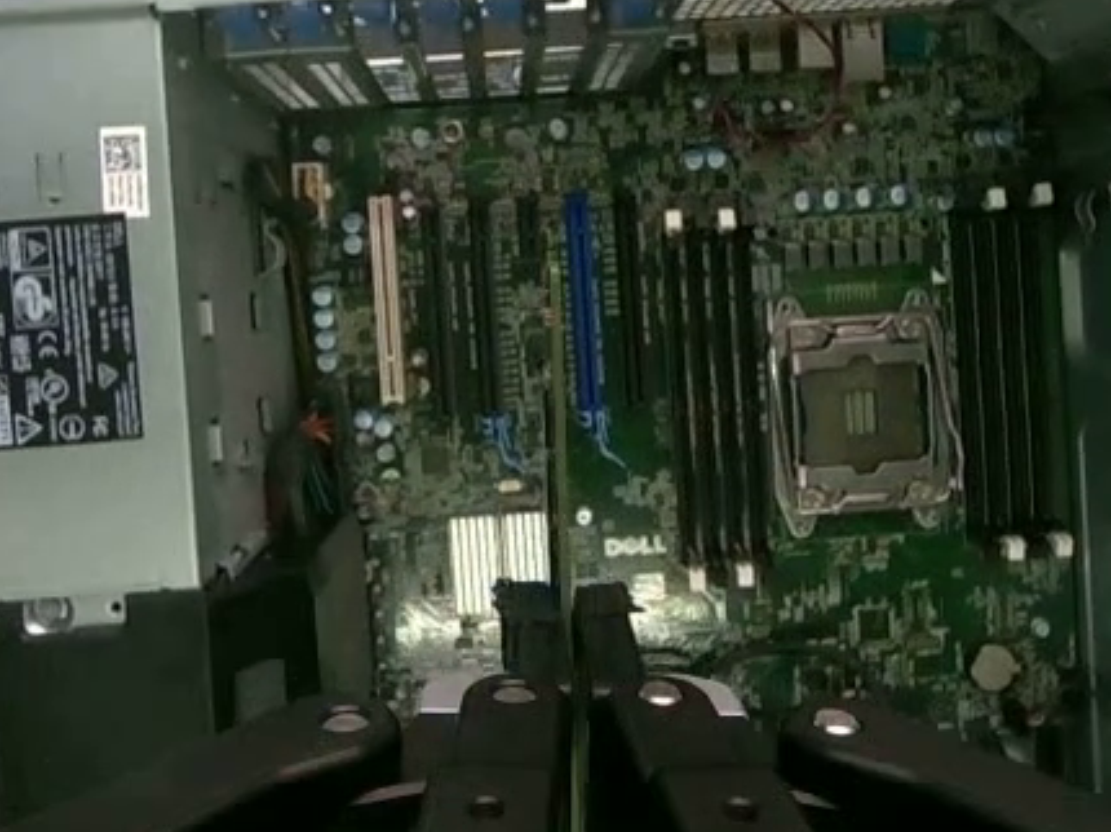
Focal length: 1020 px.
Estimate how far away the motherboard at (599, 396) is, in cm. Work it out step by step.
Real size ≈ 30.7 cm
Endpoints: (337, 415), (1049, 365)
Size in the image = √((1049 - 337)² + (415 - 365)²) = 714 px
Distance = focal length · real size / size in the image = 1020 · 30.7 / 714 = 43.9 cm
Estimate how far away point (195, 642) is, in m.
0.288
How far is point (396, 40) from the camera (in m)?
0.327
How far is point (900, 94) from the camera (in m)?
0.439
